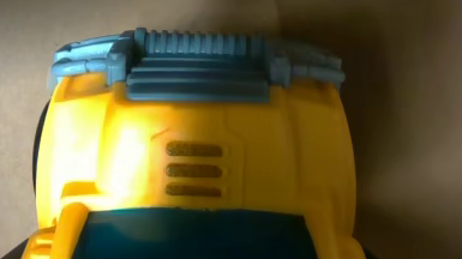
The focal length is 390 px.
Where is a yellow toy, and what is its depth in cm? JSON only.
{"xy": [195, 161], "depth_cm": 6.4}
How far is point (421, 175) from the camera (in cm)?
9.3
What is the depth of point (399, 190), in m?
0.101
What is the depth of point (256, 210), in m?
0.063
